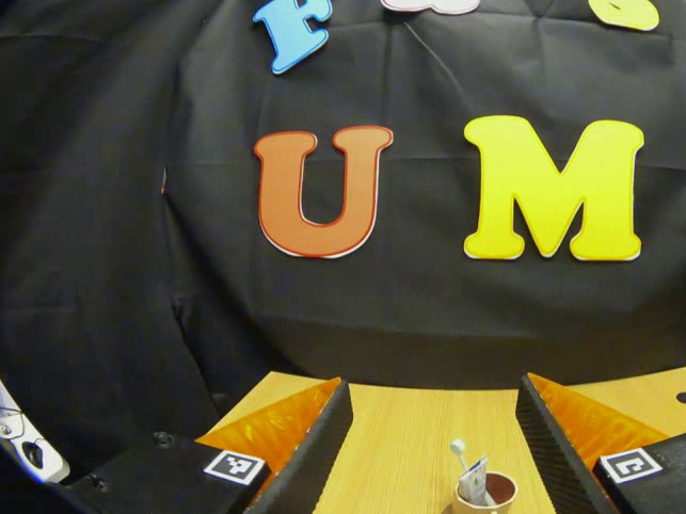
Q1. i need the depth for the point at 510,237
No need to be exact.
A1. 551mm

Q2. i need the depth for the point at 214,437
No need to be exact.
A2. 95mm

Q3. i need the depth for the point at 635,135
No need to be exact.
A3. 430mm

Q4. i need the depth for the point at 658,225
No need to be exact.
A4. 447mm

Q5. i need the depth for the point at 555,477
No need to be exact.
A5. 68mm

